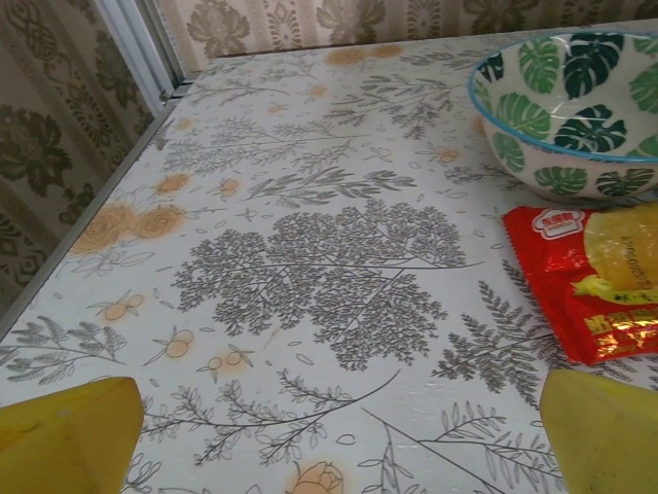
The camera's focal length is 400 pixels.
If the gripper's shell got scuffed by the red snack packet located at <588, 261>, which side, right or left in the camera's view, would the scuff least likely be on?
1: left
2: right
Answer: 1: left
Should the operator aim the camera further right or left to push the red snack packet located at <588, 261> out of the frame sooner?
1: right
2: left
Answer: 2: left
